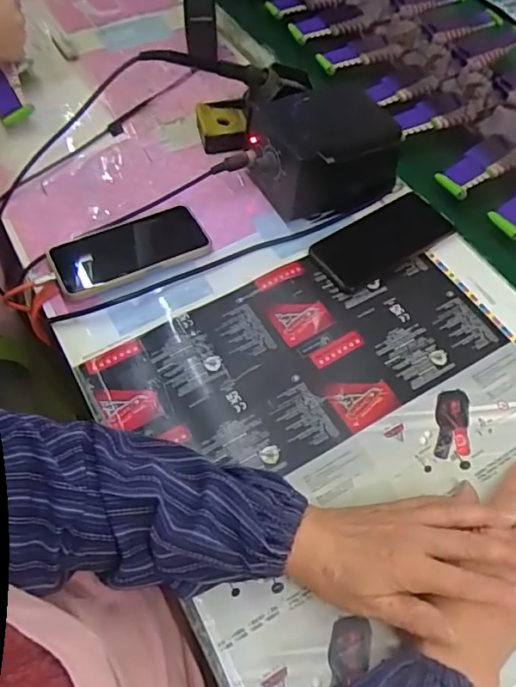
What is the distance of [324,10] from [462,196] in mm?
405

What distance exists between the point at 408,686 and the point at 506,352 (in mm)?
317

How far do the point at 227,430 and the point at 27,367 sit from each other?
23.26 inches

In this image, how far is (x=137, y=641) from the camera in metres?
0.421

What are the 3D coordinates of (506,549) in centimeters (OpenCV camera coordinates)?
(17.9, 14.8, 38.8)

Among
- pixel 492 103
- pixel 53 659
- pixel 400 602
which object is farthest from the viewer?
pixel 492 103

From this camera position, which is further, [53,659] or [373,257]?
[373,257]

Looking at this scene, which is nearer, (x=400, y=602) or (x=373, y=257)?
(x=400, y=602)

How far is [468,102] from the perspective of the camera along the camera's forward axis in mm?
701

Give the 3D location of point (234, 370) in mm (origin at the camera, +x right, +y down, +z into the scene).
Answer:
(-23, 26, 522)

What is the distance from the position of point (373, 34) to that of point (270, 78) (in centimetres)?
25.7

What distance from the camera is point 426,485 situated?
464 mm

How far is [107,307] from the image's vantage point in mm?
548

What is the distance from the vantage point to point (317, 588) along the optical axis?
0.392 meters

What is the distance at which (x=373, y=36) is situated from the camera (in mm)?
789

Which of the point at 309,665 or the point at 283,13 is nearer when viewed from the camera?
the point at 309,665

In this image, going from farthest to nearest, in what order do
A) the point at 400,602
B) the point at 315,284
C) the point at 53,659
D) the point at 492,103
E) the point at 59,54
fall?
the point at 59,54 → the point at 492,103 → the point at 315,284 → the point at 400,602 → the point at 53,659

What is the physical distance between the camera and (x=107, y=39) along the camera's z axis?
30.78 inches

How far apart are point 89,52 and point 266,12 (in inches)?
11.02

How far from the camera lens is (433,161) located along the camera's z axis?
0.645 metres

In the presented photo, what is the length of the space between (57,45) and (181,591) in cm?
74.9

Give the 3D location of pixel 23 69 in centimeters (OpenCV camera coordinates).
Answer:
(-31.1, -36.3, 71.6)

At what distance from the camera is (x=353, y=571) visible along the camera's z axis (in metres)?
0.379
